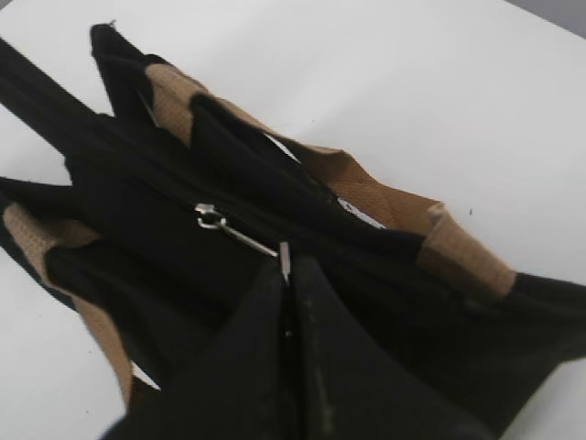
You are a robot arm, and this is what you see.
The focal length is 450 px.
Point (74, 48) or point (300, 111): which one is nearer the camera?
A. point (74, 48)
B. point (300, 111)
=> B
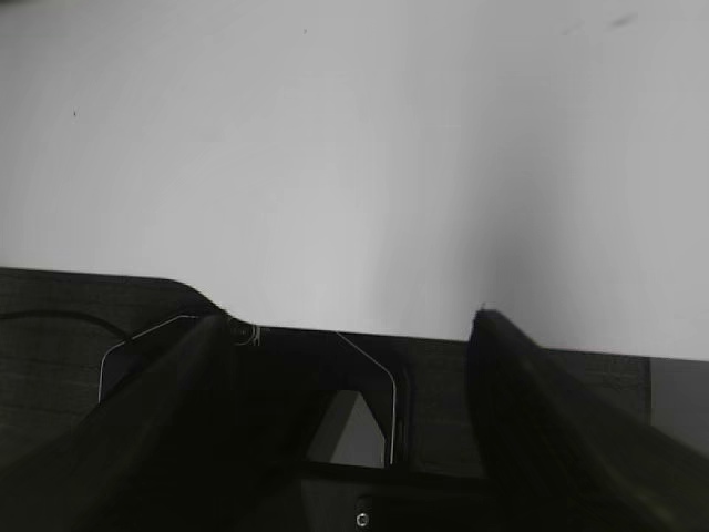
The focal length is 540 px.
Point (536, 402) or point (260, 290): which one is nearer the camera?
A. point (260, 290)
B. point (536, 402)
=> B
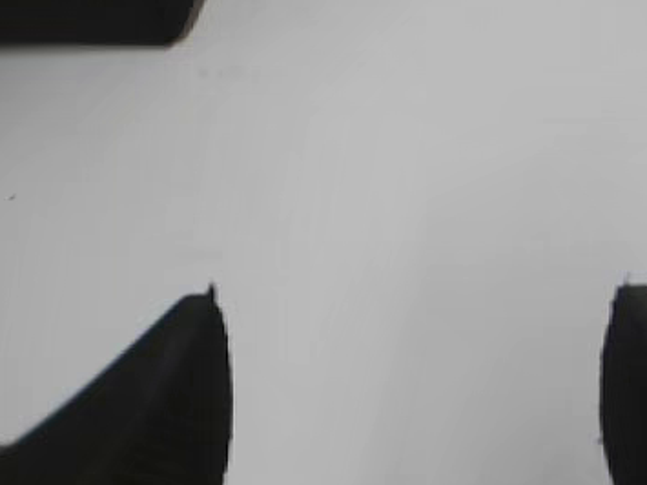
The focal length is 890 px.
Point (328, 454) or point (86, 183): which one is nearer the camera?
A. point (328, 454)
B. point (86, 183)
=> A
